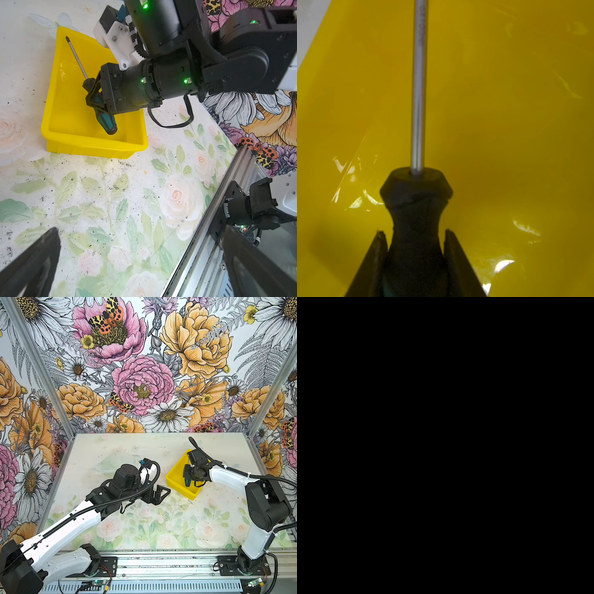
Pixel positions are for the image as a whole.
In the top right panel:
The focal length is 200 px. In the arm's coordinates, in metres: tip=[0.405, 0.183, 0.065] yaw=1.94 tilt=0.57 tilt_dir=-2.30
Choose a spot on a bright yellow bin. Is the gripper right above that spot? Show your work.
Bright yellow bin: at (553, 94)
Going straight down, the gripper lands at: (413, 240)
Offset right in the picture: about 0.074 m
Offset up in the picture: about 0.069 m
Picture right, in the arm's axes = (cos(yaw), sin(yaw)) = (cos(1.94), sin(1.94)) = (-0.361, 0.933)
Picture up, in the arm's axes = (-sin(yaw), cos(yaw)) = (-0.933, -0.361)
Move = offset right * picture right + offset up * picture up = 0.074 * (-0.361, 0.933) + 0.069 * (-0.933, -0.361) = (-0.091, 0.044) m
Target = tip + move = (0.405, 0.183) + (-0.091, 0.044) = (0.314, 0.227) m
Length of the move = sqrt((-0.091)^2 + 0.044^2) = 0.101 m
Lined up (within 0.02 m)? 0.101 >= 0.02, so no
